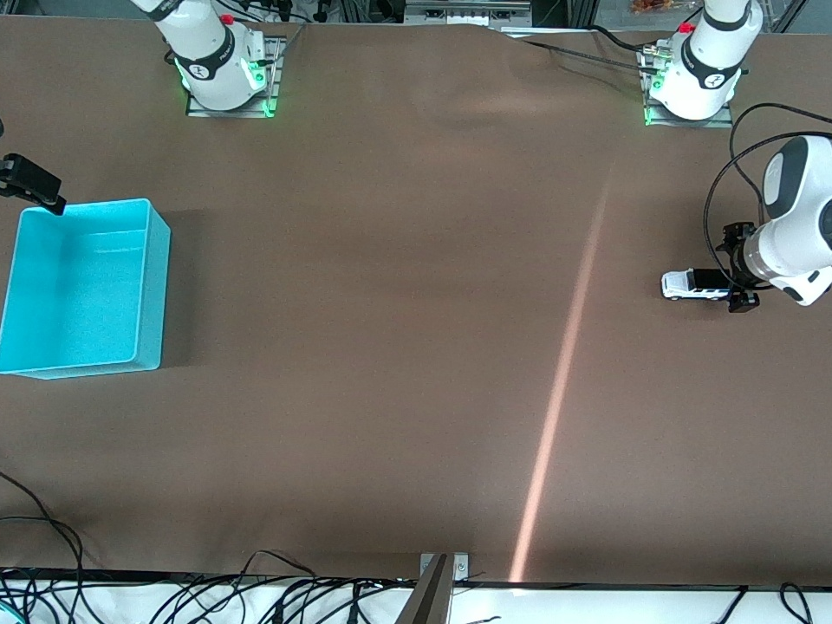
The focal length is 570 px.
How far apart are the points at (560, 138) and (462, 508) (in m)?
0.790
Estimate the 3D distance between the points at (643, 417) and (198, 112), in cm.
113.8
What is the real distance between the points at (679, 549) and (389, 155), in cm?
94.4
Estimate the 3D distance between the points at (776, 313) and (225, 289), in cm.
108.4
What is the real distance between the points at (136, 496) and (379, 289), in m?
0.565
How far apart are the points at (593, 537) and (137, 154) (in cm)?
120.1
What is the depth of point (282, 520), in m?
0.982
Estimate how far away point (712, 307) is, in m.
1.106
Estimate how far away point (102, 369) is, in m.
1.057
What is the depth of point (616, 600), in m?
0.950
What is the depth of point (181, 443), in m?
1.022
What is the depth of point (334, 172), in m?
1.200
